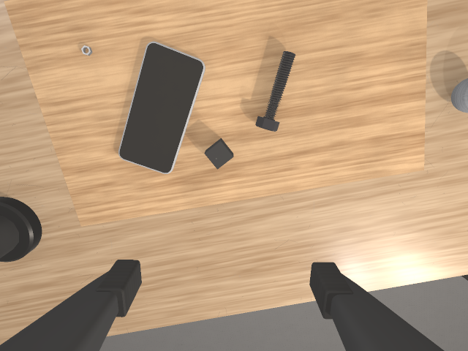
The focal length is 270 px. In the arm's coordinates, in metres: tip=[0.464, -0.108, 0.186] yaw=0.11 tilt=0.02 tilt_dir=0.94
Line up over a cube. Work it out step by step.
Cube: at (219, 153)
Going straight down, the gripper lands at: (227, 155)
Gap right in the picture: about -0.010 m
Gap up in the picture: about 0.002 m
Picture right, in the arm's axes = (cos(yaw), sin(yaw)) = (cos(0.11), sin(0.11)) = (0.994, 0.110)
Picture up, in the arm's axes = (-sin(yaw), cos(yaw)) = (-0.110, 0.994)
Move = gap right * picture right + gap up * picture up = -0.010 * (0.994, 0.110) + 0.002 * (-0.110, 0.994) = (-0.010, 0.001) m
Target = tip + move = (0.464, -0.108) + (-0.010, 0.001) = (0.454, -0.107) m
Length of the move = sqrt((-0.010)^2 + 0.001^2) = 0.010 m
Lined up before the move (within 0.02 m)? 0.010 < 0.02, so yes
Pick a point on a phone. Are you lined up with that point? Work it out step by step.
Phone: at (161, 107)
Going straight down, the gripper lands at: (227, 155)
Gap right in the picture: about -0.082 m
Gap up in the picture: about 0.055 m
Picture right, in the arm's axes = (cos(yaw), sin(yaw)) = (cos(0.11), sin(0.11)) = (0.994, 0.110)
Picture up, in the arm's axes = (-sin(yaw), cos(yaw)) = (-0.110, 0.994)
Move = gap right * picture right + gap up * picture up = -0.082 * (0.994, 0.110) + 0.055 * (-0.110, 0.994) = (-0.088, 0.046) m
Target = tip + move = (0.464, -0.108) + (-0.088, 0.046) = (0.376, -0.062) m
Length of the move = sqrt((-0.088)^2 + 0.046^2) = 0.099 m
Lined up (within 0.02 m)? 0.099 >= 0.02, so no
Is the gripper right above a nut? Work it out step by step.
Nut: at (84, 50)
Going straight down, the gripper lands at: (227, 155)
Gap right in the picture: about -0.172 m
Gap up in the picture: about 0.120 m
Picture right, in the arm's axes = (cos(yaw), sin(yaw)) = (cos(0.11), sin(0.11)) = (0.994, 0.110)
Picture up, in the arm's axes = (-sin(yaw), cos(yaw)) = (-0.110, 0.994)
Move = gap right * picture right + gap up * picture up = -0.172 * (0.994, 0.110) + 0.120 * (-0.110, 0.994) = (-0.184, 0.100) m
Target = tip + move = (0.464, -0.108) + (-0.184, 0.100) = (0.280, -0.008) m
Length of the move = sqrt((-0.184)^2 + 0.100^2) = 0.209 m
Lined up (within 0.02 m)? 0.209 >= 0.02, so no
